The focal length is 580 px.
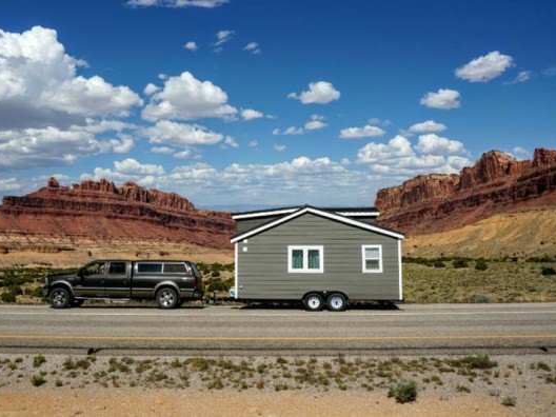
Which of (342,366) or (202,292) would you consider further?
(202,292)

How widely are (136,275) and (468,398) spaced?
1351 centimetres

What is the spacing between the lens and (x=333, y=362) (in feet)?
39.9

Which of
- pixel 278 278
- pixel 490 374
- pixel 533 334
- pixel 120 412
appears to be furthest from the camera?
pixel 278 278

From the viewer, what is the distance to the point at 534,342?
1431 centimetres

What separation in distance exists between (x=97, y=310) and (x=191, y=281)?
3456 millimetres

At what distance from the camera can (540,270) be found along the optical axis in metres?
48.2

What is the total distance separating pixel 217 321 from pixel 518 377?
853 cm

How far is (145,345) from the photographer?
44.1 ft

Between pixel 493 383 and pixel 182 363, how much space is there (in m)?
5.99

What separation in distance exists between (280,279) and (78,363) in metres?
10.1

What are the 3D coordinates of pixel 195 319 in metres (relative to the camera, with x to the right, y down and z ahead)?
(-2.54, 3.42, 17.61)

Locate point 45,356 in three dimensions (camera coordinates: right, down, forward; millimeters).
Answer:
(-5118, 3269, 12385)

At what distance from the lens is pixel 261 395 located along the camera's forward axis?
33.9ft

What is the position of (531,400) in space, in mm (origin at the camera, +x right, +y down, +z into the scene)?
(4319, 3297, 10304)

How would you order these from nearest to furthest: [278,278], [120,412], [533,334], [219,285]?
[120,412] < [533,334] < [278,278] < [219,285]

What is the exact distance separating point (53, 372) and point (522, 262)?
66.3 metres

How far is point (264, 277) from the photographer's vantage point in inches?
822

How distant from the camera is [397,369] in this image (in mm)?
11765

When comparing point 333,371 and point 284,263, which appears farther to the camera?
point 284,263

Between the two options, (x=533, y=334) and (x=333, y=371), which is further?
(x=533, y=334)

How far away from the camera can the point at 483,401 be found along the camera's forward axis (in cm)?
1022

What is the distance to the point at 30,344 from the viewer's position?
13354 millimetres
